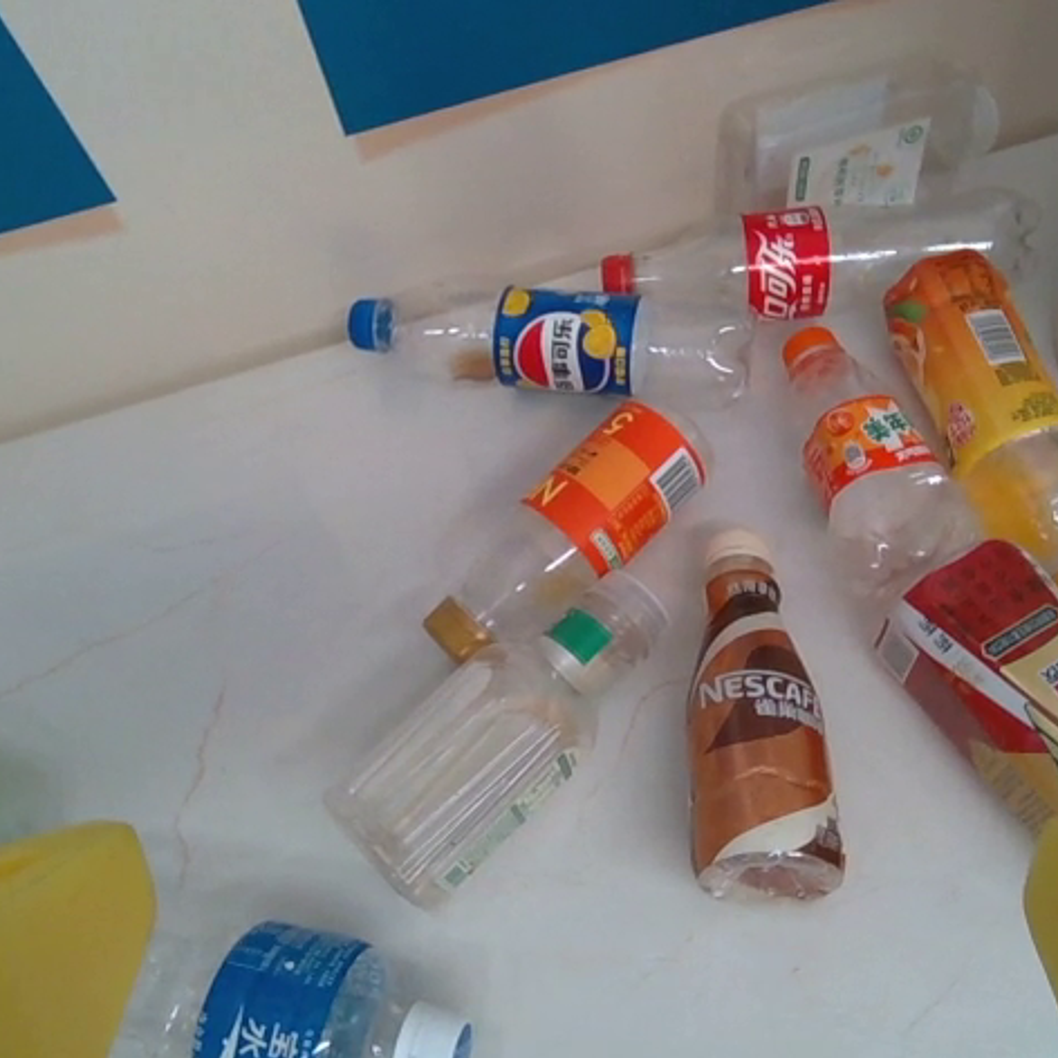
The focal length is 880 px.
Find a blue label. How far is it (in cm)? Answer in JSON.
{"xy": [559, 341], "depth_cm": 47.1}
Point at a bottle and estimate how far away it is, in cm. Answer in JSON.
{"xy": [494, 740], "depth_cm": 36.3}
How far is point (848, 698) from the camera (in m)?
0.400
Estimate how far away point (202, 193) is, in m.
0.468
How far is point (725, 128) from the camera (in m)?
0.525
